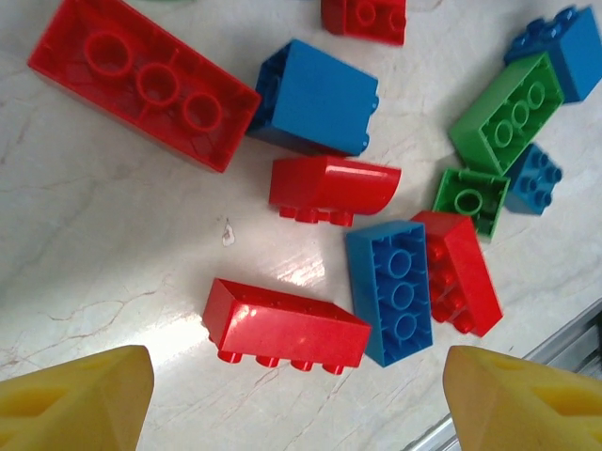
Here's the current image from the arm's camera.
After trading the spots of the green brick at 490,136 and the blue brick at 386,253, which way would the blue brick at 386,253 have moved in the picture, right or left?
right
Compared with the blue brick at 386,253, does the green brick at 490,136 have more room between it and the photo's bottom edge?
yes
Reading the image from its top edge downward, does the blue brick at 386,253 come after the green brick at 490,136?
yes
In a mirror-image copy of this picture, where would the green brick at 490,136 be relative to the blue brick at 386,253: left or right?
left
